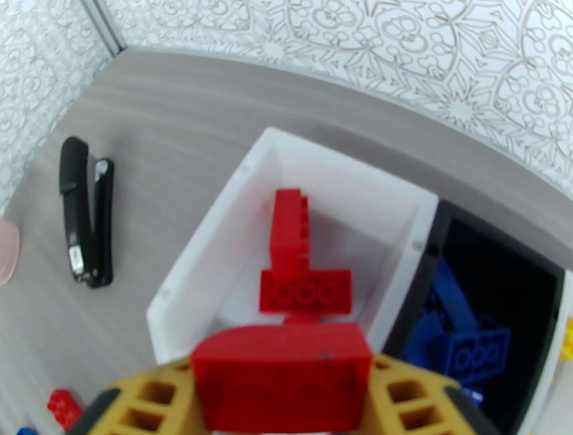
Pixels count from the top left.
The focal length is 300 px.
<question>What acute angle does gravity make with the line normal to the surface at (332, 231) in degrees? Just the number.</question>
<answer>3</answer>
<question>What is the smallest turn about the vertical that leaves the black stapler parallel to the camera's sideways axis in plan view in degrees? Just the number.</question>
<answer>75</answer>
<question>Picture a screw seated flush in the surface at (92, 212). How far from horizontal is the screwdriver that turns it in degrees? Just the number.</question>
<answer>11</answer>
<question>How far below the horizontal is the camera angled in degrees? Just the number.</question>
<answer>66</answer>
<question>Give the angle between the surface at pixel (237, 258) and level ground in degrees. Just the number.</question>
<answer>89</answer>
